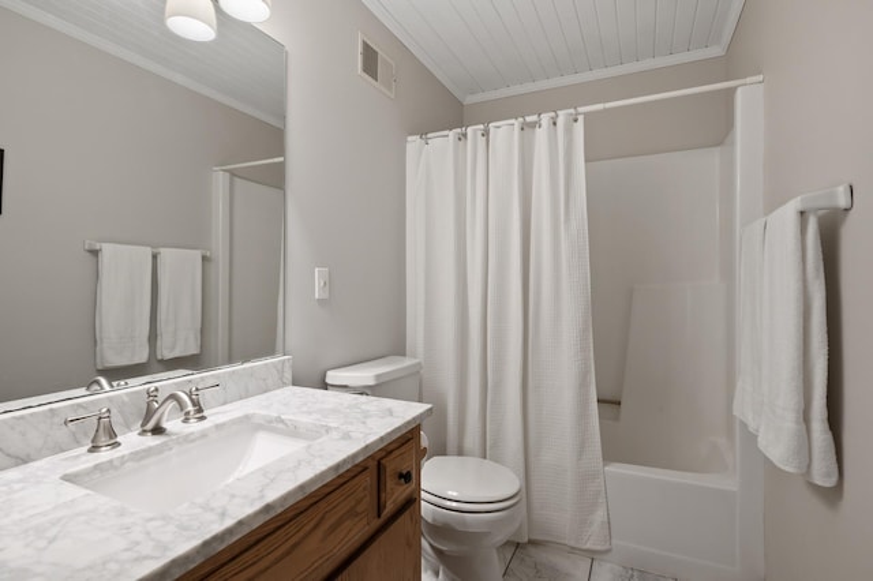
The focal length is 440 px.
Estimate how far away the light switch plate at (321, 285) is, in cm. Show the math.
Opposite edges: (321, 267), (322, 300)
Real span ≈ 12.5 cm
Span in the image = √((322 − 321)² + (300 − 267)²) = 33 px
Depth = focal length × real span ÷ span in the image = 440 × 12.5 ÷ 33 = 166.7 cm
